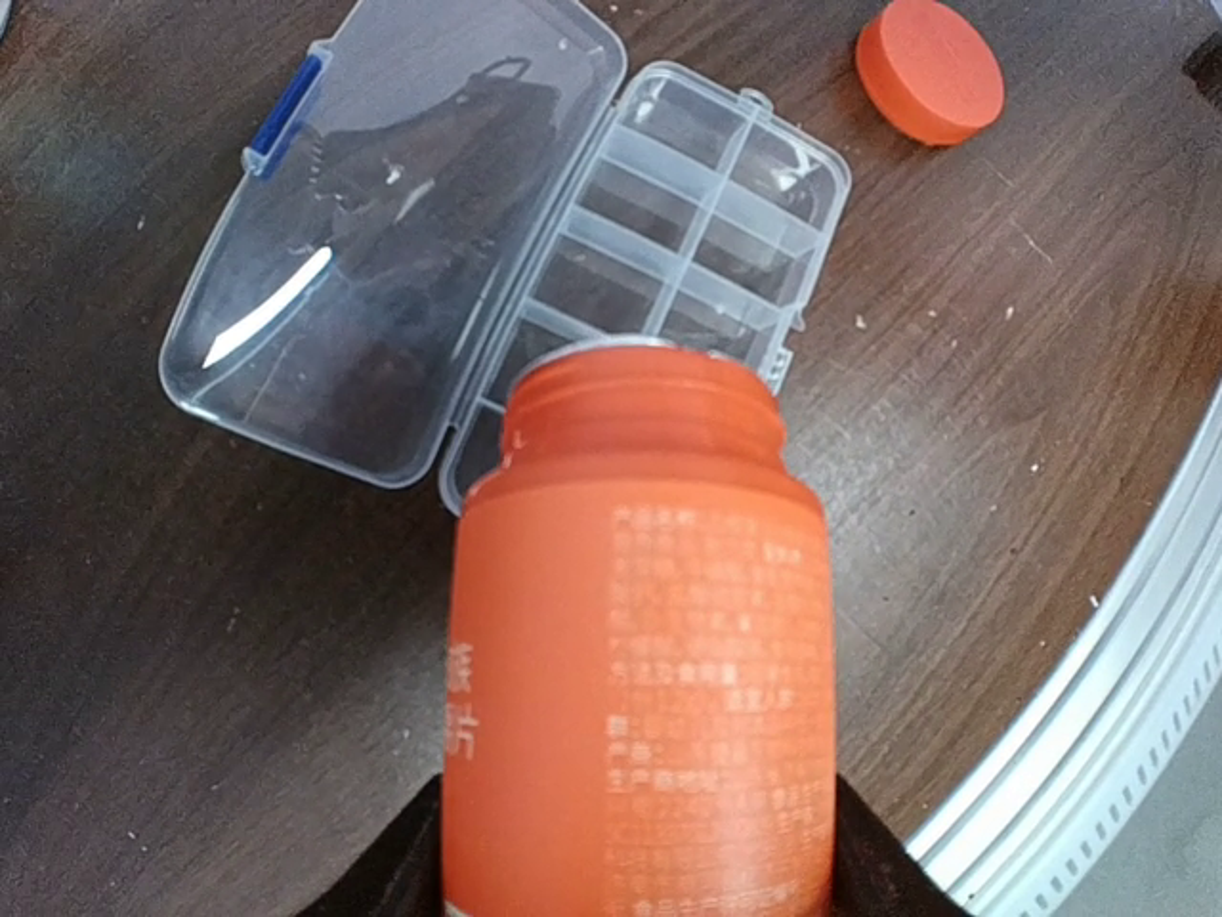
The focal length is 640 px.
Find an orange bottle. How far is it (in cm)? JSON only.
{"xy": [642, 679], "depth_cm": 6.2}
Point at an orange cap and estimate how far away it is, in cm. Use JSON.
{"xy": [927, 67], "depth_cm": 16.2}
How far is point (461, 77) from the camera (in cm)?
15.1
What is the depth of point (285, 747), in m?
0.151
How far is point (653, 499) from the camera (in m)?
0.068
